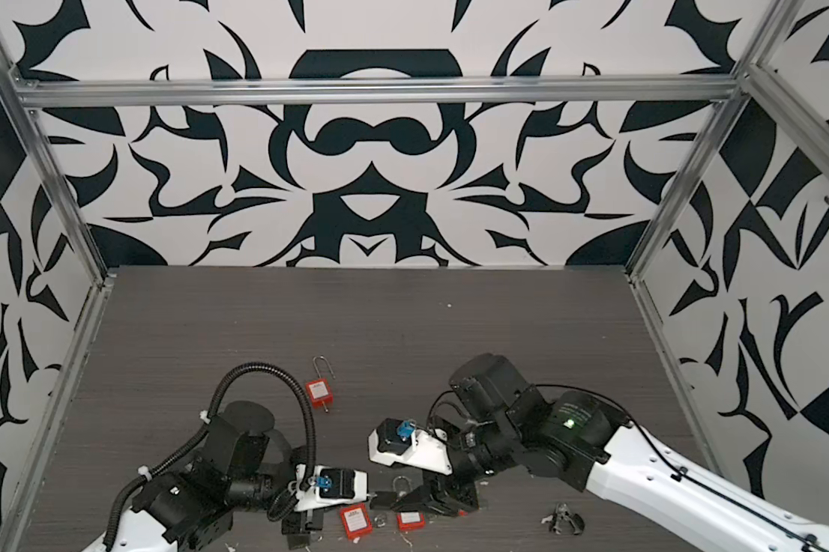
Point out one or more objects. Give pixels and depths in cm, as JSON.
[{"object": "bunch of keys", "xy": [561, 515], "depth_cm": 88.5}]
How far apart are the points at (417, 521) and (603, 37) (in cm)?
82.2
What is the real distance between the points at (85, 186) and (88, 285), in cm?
26.1
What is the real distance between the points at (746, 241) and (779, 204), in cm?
9.1
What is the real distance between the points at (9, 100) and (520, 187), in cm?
94.5
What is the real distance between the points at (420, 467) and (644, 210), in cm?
86.5
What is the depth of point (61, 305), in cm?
114.3
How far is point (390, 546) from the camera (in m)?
0.87
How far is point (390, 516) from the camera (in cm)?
89.4
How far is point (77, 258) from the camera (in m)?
1.22
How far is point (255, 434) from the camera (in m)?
0.60
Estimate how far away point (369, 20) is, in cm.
89.6
